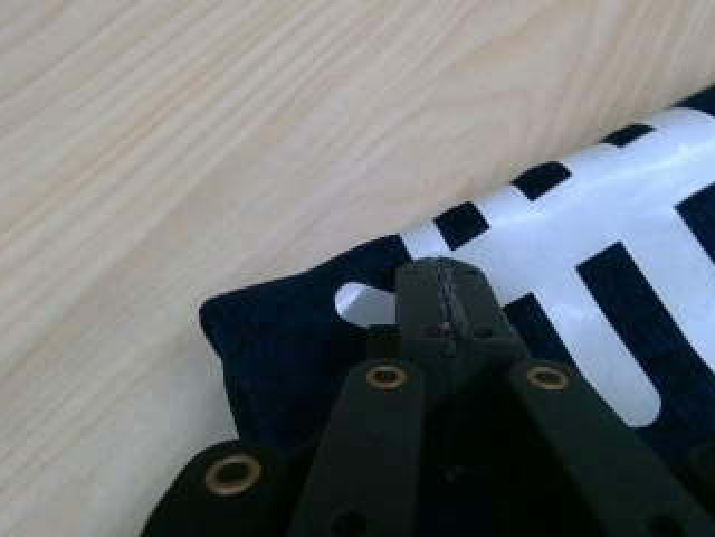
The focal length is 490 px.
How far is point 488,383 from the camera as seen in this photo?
77 millimetres

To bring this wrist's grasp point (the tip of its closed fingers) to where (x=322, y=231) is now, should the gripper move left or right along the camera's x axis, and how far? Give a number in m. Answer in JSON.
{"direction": "left", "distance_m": 0.028}

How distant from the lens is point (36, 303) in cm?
12.3

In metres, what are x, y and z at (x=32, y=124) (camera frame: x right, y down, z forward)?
(-0.091, -0.041, 0.142)

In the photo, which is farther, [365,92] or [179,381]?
[365,92]

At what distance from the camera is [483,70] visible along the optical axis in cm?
15.3

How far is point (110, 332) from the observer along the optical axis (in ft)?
0.394

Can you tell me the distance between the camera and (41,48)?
0.498ft

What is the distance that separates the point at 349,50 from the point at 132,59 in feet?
0.217

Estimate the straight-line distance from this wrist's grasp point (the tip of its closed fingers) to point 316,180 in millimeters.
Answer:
50

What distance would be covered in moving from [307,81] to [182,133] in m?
0.040

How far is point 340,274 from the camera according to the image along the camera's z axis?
0.338 ft

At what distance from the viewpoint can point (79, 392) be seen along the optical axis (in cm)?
11.5

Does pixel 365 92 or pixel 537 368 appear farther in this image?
pixel 365 92

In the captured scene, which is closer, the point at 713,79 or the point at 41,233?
the point at 41,233

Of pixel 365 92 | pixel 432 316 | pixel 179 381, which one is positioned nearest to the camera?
pixel 432 316

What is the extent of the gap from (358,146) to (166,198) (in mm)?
55

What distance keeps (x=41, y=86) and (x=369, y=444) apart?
149mm

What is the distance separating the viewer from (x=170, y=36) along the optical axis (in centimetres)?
15.5

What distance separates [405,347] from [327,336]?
0.023 metres

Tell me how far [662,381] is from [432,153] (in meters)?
0.084

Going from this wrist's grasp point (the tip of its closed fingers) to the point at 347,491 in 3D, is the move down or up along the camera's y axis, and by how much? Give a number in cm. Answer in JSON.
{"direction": "down", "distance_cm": 1.7}

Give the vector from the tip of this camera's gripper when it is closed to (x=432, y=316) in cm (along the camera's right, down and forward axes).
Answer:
(-0.6, 0.2, -2.8)

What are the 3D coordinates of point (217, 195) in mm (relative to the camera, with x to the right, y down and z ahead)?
(-38, -20, 134)

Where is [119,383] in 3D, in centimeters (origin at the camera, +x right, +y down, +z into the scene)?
(-5.5, 2.7, 11.6)

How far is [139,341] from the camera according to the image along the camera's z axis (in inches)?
4.71

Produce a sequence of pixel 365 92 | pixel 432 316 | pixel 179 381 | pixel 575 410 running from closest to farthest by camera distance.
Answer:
pixel 575 410 < pixel 432 316 < pixel 179 381 < pixel 365 92
